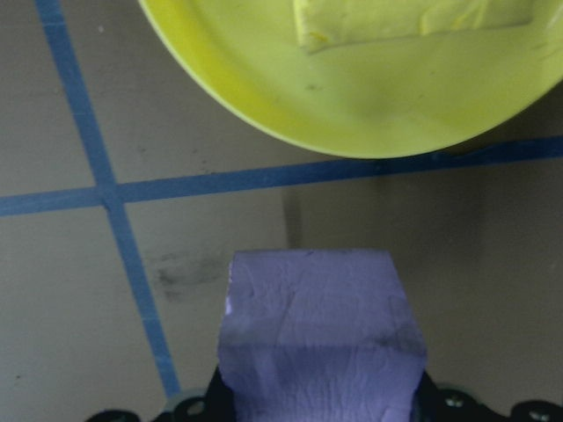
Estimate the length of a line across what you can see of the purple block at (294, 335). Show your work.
Physical size ~ 5.8 cm
Endpoints: (220, 335), (420, 335)
Size in pixels = 420 - 220 = 200 px
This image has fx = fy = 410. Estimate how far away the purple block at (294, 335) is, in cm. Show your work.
Distance = focal length * physical size / size in pixels = 410 * 5.8 / 200 = 11.9 cm
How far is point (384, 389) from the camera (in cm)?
11.6
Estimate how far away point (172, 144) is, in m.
0.191
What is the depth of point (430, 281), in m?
0.218
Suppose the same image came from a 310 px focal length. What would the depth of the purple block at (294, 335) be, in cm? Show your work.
Distance = focal length * physical size / size in pixels = 310 * 5.8 / 200 = 9.0 cm
